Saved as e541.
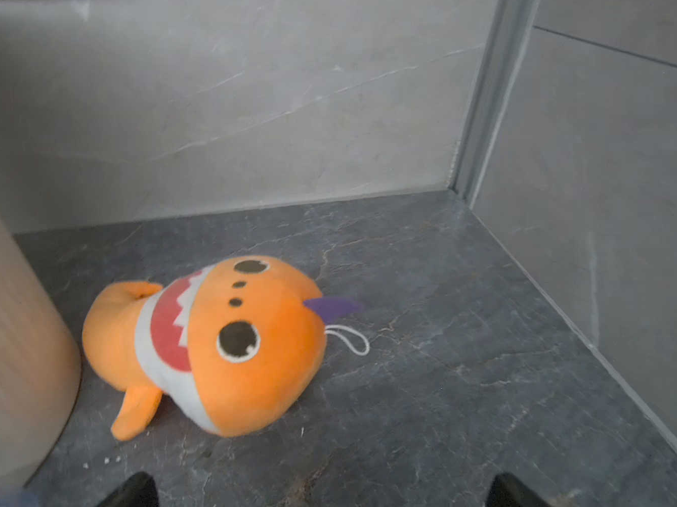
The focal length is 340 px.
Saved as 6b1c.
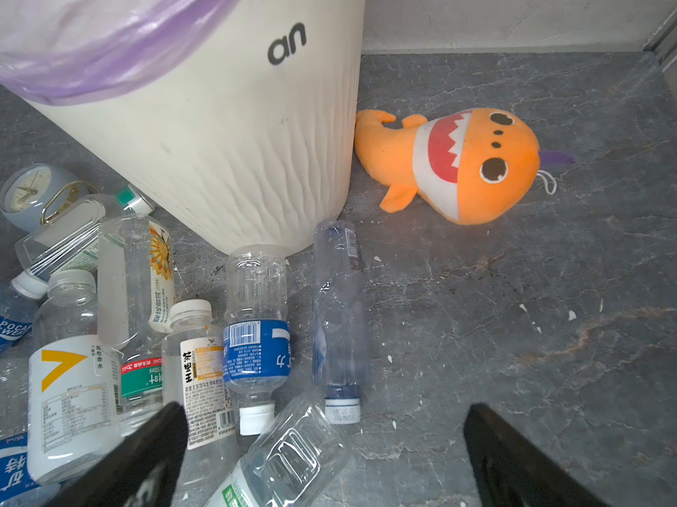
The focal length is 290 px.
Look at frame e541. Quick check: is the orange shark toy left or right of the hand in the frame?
left
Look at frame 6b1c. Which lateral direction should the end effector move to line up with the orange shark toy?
right
